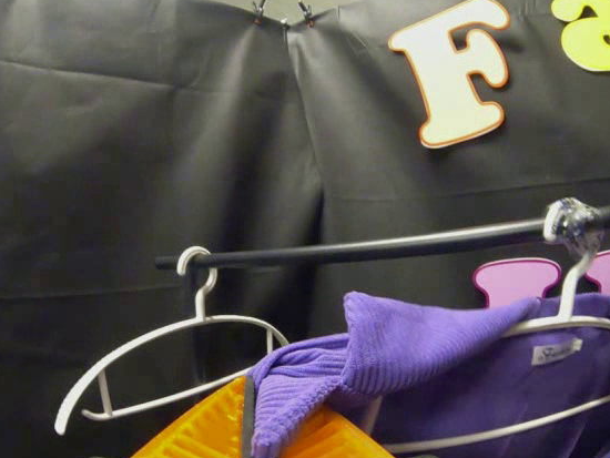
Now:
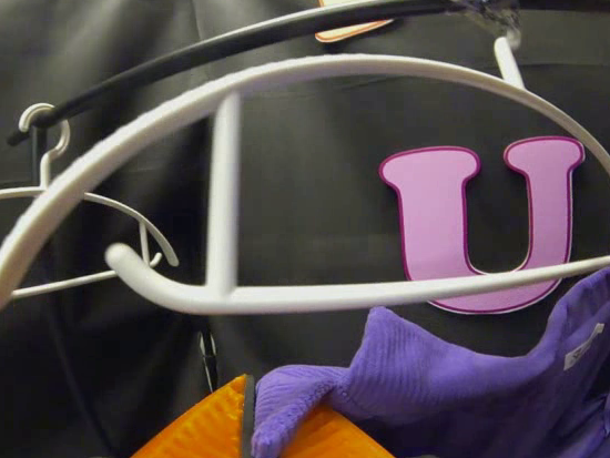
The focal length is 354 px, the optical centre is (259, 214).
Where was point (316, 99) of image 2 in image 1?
[420, 204]
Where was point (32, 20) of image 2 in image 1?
[155, 122]
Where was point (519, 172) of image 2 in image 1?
[593, 281]
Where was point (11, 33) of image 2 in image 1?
[136, 141]
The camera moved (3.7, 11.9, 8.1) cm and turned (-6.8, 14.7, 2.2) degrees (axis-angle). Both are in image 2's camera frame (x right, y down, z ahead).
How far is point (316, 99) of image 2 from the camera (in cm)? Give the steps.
Match in image 1: (420, 204)
Lens distortion: too large to triangulate
Depth by eye ≈ 56.7 cm
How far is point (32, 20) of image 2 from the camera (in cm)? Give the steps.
Match in image 1: (155, 122)
Lens distortion: too large to triangulate
Depth by eye ≈ 38.0 cm
